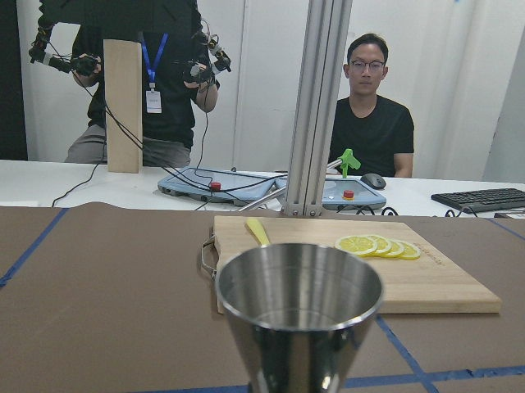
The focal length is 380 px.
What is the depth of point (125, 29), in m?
1.084
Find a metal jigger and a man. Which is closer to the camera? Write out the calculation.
Metal jigger: at (301, 303), depth ≈ 13.9 cm
Man: at (372, 124), depth ≈ 176.4 cm
Comparison: 13.9 < 176.4
Answer: metal jigger
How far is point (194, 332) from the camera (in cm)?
36.5
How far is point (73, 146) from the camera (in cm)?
138.3
